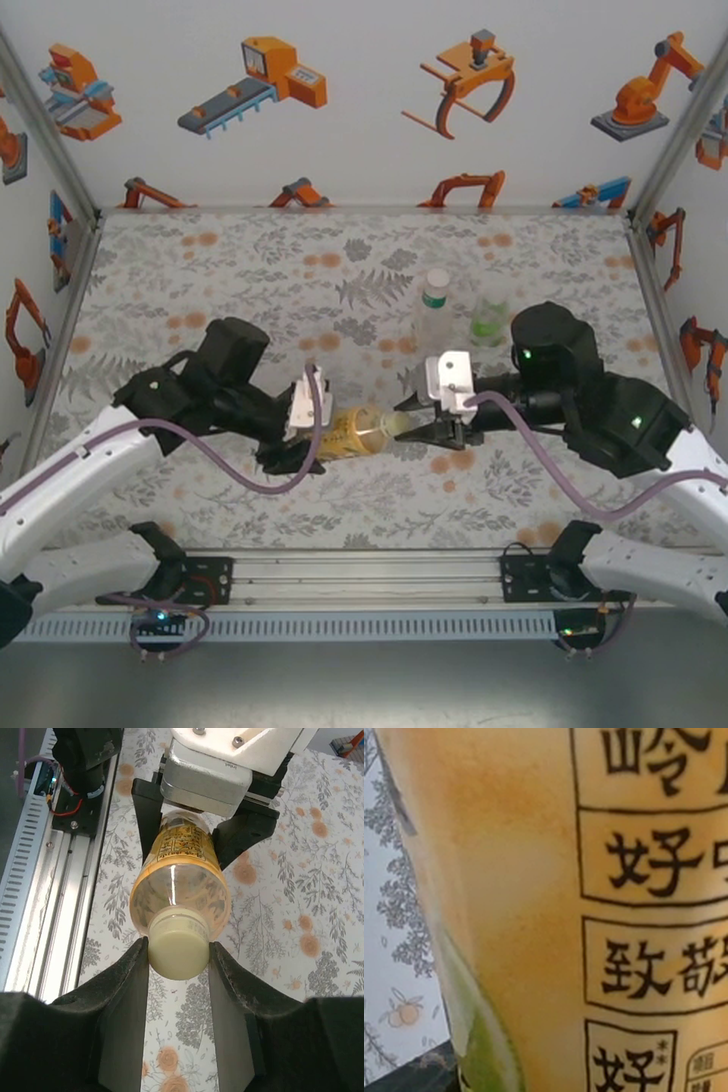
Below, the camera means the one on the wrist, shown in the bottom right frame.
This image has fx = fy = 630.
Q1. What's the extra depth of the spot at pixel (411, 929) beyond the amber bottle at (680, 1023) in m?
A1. 0.288

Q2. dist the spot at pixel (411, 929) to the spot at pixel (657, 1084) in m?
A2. 0.296

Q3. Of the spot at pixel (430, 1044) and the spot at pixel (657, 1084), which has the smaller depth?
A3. spot at pixel (657, 1084)

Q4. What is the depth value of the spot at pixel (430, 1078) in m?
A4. 0.095

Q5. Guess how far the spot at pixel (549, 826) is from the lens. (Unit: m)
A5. 0.055

